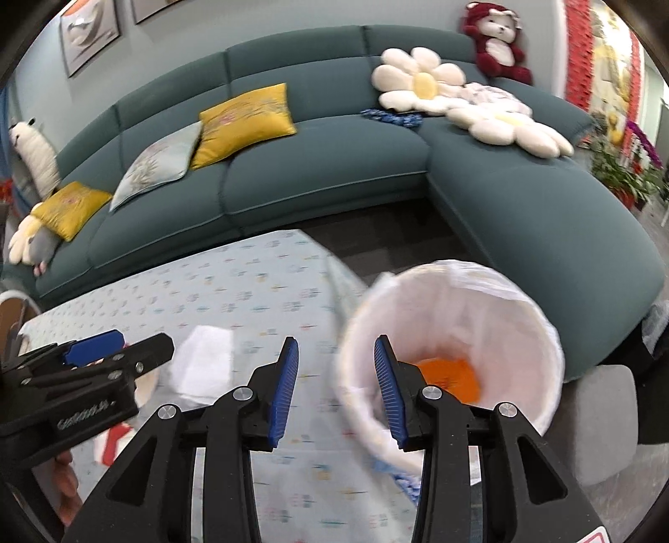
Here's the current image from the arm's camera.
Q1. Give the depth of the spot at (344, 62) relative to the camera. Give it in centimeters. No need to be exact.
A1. I'd estimate 95 cm.

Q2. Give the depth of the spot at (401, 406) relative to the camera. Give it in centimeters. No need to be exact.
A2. I'd estimate 8 cm.

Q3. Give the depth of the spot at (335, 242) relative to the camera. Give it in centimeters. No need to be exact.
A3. I'd estimate 107 cm.

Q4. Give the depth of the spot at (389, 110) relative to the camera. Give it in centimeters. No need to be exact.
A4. I'd estimate 99 cm.

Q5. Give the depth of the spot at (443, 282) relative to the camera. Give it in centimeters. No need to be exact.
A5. I'd estimate 32 cm.

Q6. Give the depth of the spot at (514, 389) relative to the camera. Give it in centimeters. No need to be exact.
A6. I'd estimate 27 cm.

